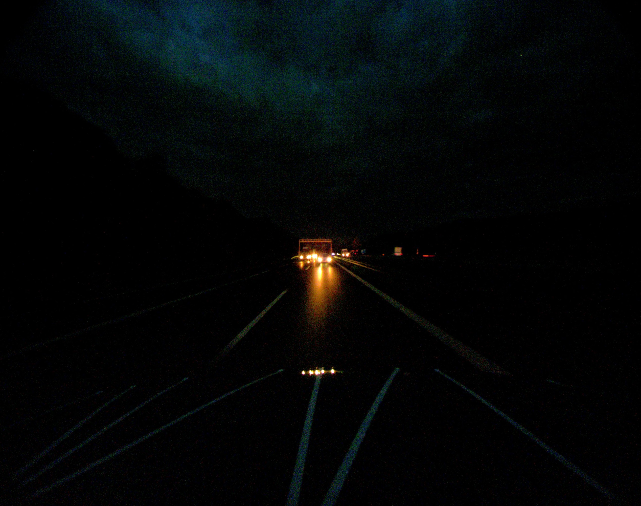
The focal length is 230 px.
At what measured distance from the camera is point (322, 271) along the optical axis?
19.5 metres

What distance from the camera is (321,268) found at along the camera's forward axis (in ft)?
77.3

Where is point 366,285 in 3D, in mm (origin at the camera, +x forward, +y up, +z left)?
(10934, -1480, -2151)

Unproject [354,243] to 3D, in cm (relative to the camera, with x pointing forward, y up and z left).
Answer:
(2300, 117, -335)

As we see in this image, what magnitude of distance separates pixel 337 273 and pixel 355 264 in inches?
278

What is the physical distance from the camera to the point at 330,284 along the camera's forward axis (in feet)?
38.8

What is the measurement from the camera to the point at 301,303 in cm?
754

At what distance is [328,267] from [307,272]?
18.2ft

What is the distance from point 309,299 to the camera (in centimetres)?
816

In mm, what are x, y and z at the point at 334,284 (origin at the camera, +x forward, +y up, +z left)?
(11867, -1517, -666)

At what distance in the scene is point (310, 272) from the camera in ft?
63.5

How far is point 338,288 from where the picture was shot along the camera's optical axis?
1018 centimetres

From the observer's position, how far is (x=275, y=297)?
28.4 feet

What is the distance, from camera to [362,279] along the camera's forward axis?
1353 cm
